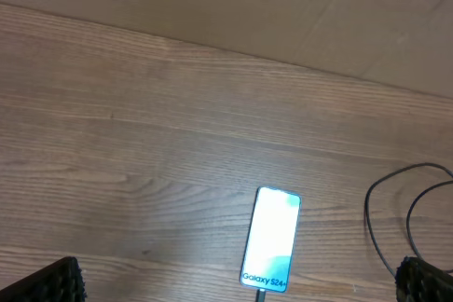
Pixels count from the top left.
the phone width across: 3.0 inches
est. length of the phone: 6.2 inches
